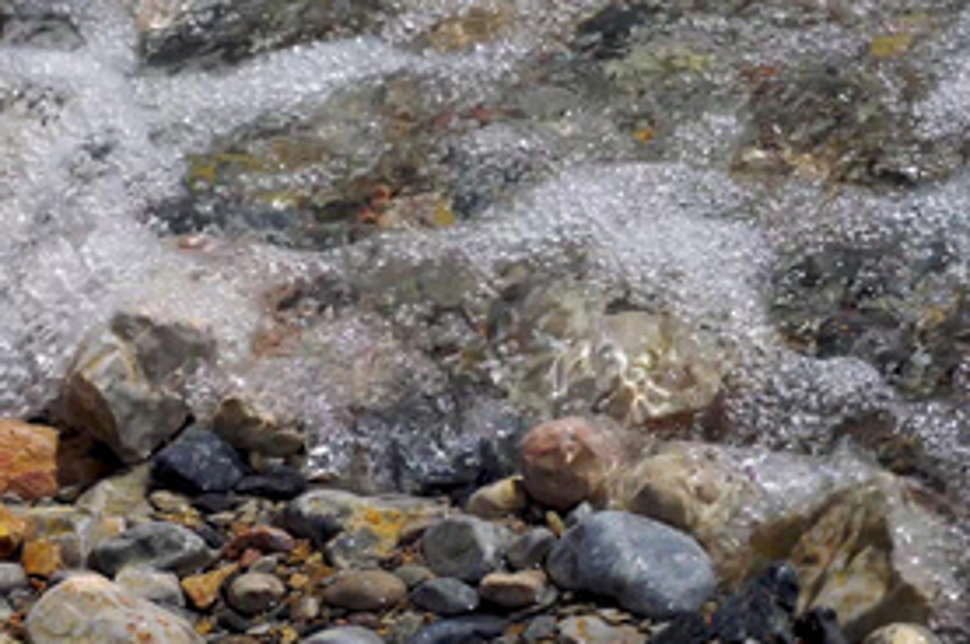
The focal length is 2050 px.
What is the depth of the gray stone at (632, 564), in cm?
298.1
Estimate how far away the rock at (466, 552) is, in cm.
310.5
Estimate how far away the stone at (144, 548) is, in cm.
318.0
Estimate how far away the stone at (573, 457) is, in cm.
323.4
